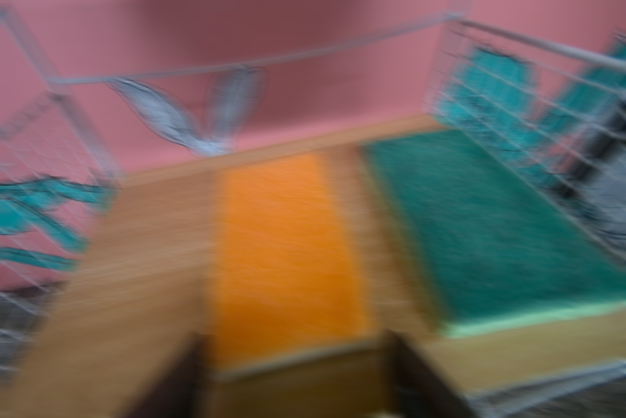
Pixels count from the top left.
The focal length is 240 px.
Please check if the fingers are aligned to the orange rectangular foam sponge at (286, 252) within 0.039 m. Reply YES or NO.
YES

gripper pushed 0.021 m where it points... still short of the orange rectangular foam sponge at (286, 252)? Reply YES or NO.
YES

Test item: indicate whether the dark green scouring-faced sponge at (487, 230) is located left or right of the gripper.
Right

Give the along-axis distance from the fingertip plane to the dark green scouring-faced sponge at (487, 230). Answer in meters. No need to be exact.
0.03 m

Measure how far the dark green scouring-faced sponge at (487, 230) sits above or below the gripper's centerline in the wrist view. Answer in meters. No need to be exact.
Up: 0.03 m

